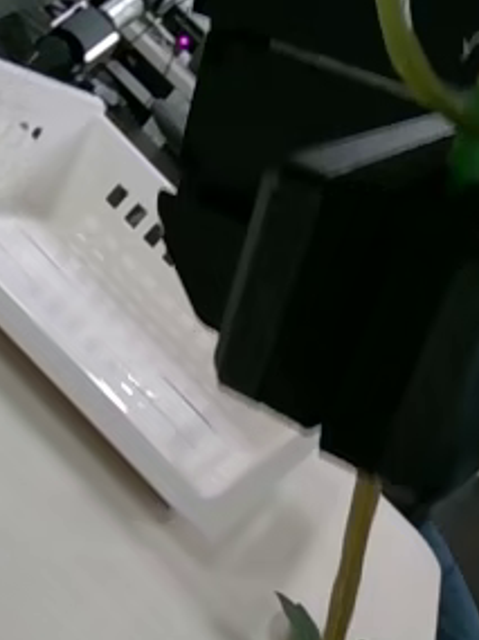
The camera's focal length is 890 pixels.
Range to the spot at pixel <75, 95>?
around 774 mm

Can you measure the spot at pixel <97, 43> to the spot at pixel <75, 95>?
around 1305 mm

Which one is more in the foreground, the spot at pixel <241, 174> or the spot at pixel <97, 106>?
the spot at pixel <241, 174>

what is distance of the spot at pixel <97, 43> to the camera
around 2001 mm

Need depth of the spot at pixel <239, 7> from the camera.
around 141 mm

is the spot at pixel <174, 629> nearer to camera compared to the spot at pixel <291, 497>
Return a boolean.
true

In three-dimensional space, how far apart are the spot at pixel <174, 629> and the spot at pixel <241, 174>?
around 398 mm

